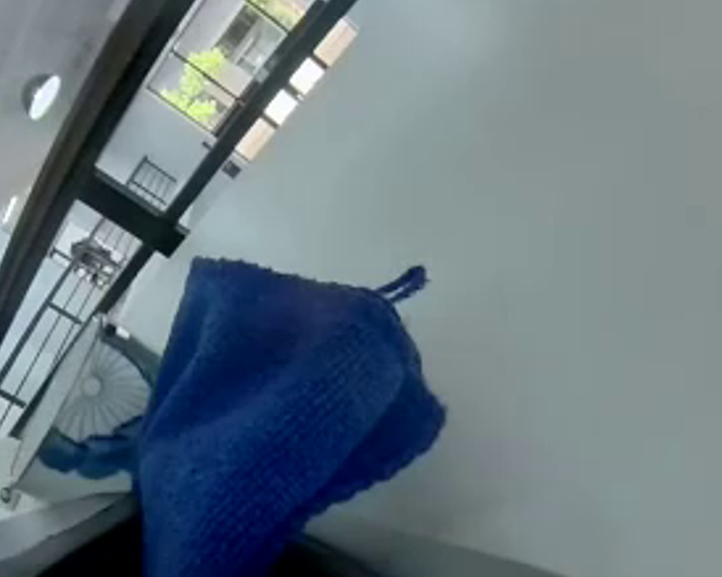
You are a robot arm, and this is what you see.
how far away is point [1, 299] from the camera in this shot about 63.3 cm
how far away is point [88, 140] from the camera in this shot about 53.4 cm
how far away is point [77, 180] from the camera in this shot about 55.3 cm
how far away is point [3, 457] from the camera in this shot about 47.3 cm
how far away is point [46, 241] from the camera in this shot about 60.9 cm
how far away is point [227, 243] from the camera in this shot about 40.9 cm
